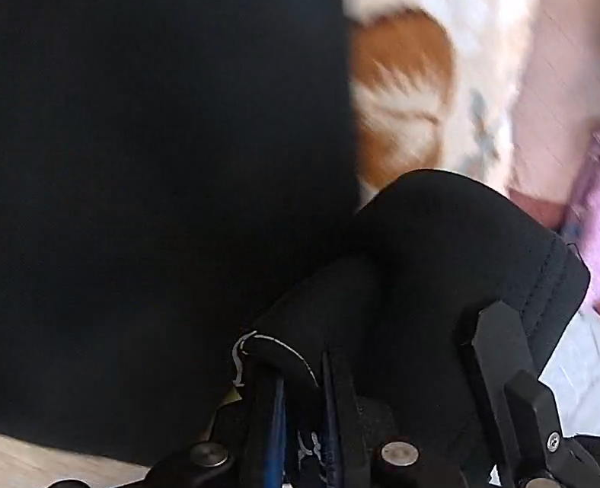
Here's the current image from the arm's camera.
sensor-to-pixel x=422, y=249 distance - 132 mm.
depth at pixel x=318, y=215 - 160 mm.
pixel x=160, y=230 depth (from camera) - 114 mm.
pixel x=391, y=93–pixel x=318, y=215 distance - 80 mm.
pixel x=144, y=108 camera distance - 94 mm.
